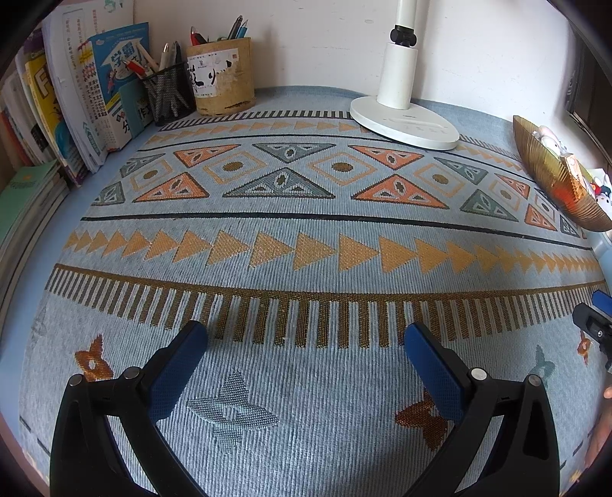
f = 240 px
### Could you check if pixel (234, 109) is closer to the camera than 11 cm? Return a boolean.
False

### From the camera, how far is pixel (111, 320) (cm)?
Approx. 10.8 cm

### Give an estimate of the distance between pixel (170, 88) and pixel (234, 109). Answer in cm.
Approx. 12.6 cm

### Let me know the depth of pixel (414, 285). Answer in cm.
Approx. 12.4 cm

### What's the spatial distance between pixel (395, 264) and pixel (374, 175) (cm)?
Approx. 9.1 cm

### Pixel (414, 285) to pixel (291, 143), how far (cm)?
Approx. 17.7 cm

